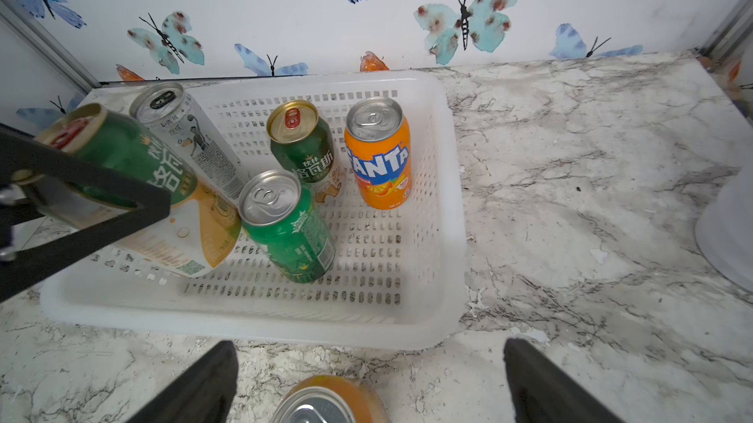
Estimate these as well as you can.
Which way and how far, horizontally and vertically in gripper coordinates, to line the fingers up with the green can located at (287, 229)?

Left 2 inches / down 1 inch

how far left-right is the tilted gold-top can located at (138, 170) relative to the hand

Left 5 inches

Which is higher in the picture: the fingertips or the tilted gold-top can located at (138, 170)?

The tilted gold-top can located at (138, 170)

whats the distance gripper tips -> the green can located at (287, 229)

~6 inches

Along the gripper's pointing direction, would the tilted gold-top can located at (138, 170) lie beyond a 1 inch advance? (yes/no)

Yes

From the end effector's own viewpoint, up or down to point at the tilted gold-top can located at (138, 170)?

Up

